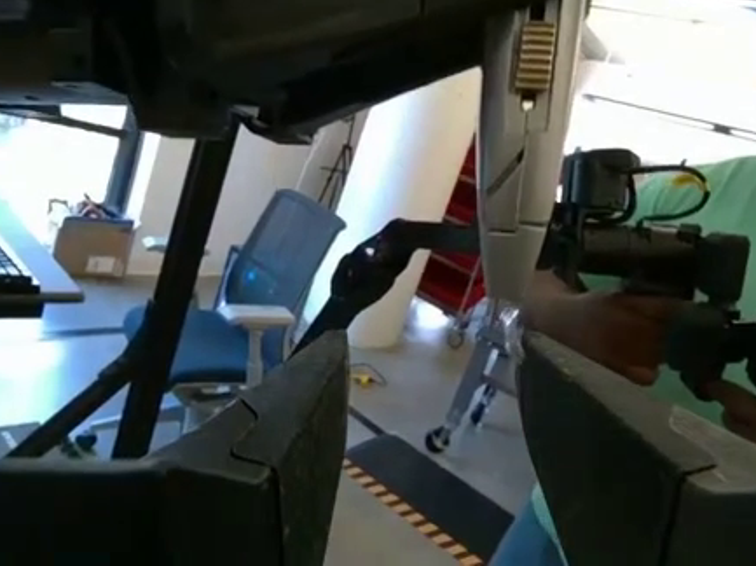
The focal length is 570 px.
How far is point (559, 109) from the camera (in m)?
0.115
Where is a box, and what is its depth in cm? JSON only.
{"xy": [91, 250], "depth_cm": 324.6}
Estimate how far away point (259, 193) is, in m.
3.656
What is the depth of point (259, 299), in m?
2.199
